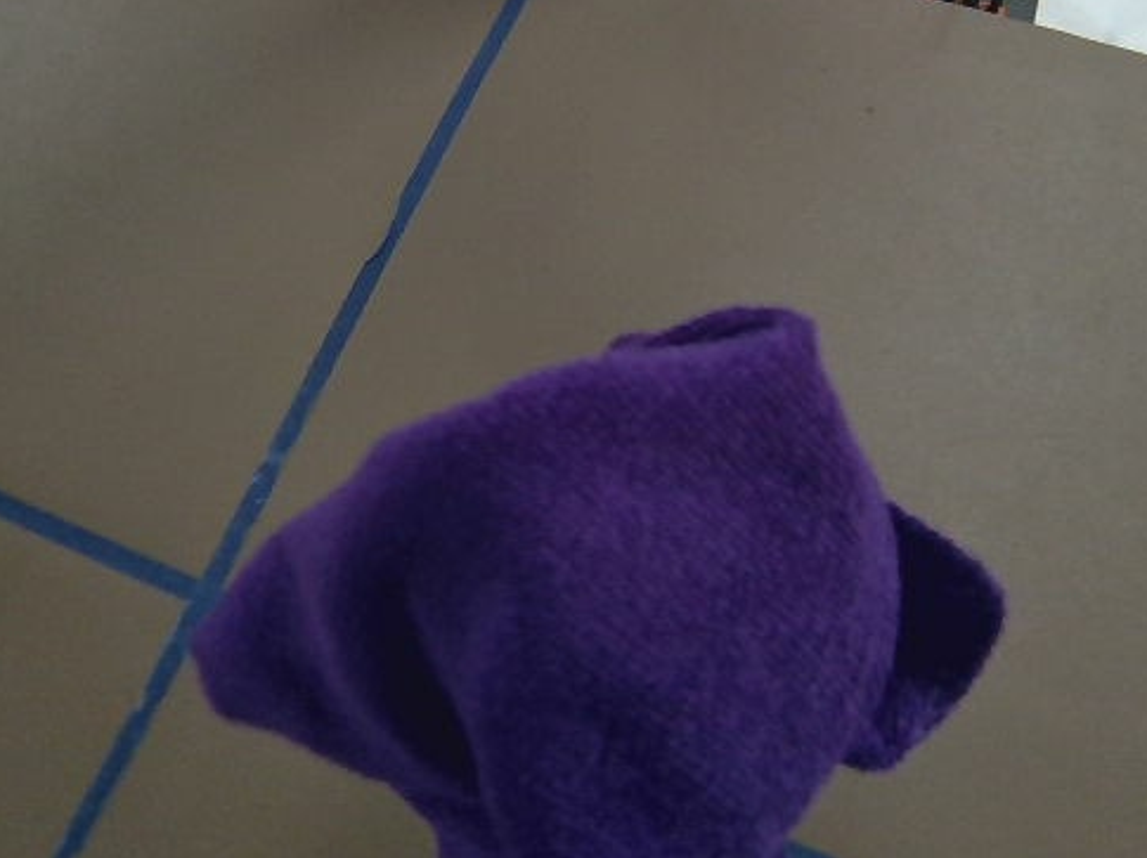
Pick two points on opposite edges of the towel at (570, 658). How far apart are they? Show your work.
Actual span ≈ 7.2 cm
Endpoints: (407, 798), (846, 424)
Span in the image = √((846 - 407)² + (798 - 424)²) = 577 px
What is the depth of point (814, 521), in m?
0.125
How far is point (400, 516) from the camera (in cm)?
12.5
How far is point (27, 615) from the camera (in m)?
0.434
